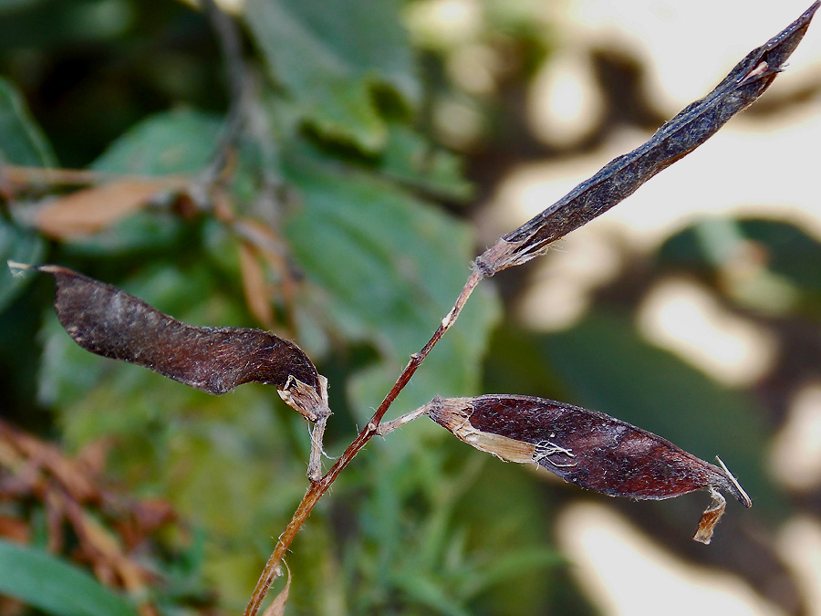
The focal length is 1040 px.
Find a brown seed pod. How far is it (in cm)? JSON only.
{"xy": [587, 449], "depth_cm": 9.0}
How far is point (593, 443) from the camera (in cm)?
9.0
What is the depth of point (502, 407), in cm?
9.0
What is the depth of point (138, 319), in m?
0.09
